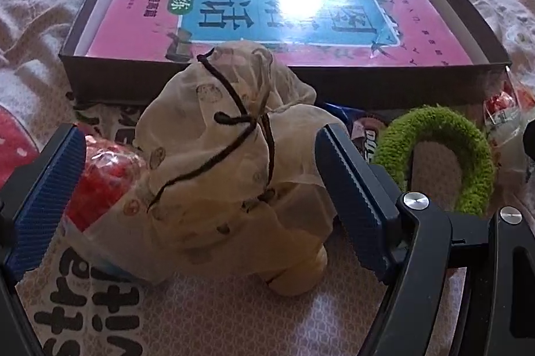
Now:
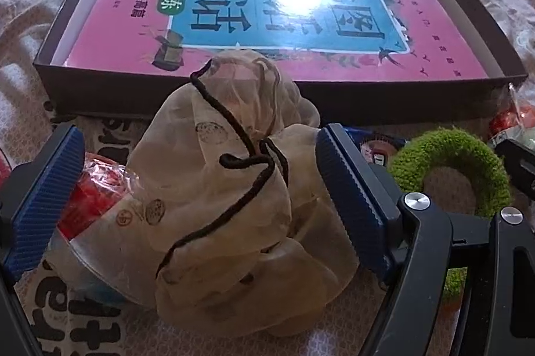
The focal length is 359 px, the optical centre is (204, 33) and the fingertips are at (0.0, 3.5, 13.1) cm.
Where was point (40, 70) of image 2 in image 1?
[65, 60]
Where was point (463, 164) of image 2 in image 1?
[448, 138]
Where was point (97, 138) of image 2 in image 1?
[117, 120]
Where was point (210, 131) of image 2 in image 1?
[207, 91]
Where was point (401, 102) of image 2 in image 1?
[390, 86]
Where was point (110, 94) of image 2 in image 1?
[128, 83]
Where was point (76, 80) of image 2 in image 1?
[98, 70]
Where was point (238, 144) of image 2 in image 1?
[231, 106]
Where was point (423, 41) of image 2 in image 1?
[413, 35]
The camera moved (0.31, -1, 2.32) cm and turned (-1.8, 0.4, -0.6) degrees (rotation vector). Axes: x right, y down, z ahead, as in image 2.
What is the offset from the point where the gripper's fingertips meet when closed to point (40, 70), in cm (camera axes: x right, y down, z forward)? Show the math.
Match in image 1: (65, 60)
Lens distortion: noticeable, but triangulation still works here
Corrected for the turn = (65, 60) rotated by (1.8, -0.4, 0.6) degrees = (62, 47)
Shift in y = 47 − 70 = -23 px
Pixels from centre = 47 − 33 = 14 px
Depth = (focal length × move down − pixels from centre × move ahead) ÷ shift = (359 × (-1) − 14 × 2.32) ÷ (-23) = (-359 − 32.48) ÷ (-23) = -391.48 ÷ (-23) = 17.0 cm
Right of the camera ≈ -8.4 cm
Down from the camera ≈ 1.9 cm
Offset = (right, down, depth) − fingertips = (-8.4, 1.9, 17.0) − (0.0, 3.5, 13.1) = (-8.4, -1.6, 3.9) cm
Between the fingers? no
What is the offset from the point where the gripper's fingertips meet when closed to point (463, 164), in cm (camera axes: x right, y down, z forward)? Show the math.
Match in image 1: (448, 138)
Lens distortion: too large to triangulate
Depth ≈ 12.2 cm
Right of the camera ≈ 11.7 cm
Down from the camera ≈ 5.9 cm
Offset = (right, down, depth) − fingertips = (11.7, 5.9, 12.2) − (0.0, 3.5, 13.1) = (11.7, 2.4, -0.9) cm
Between the fingers? no
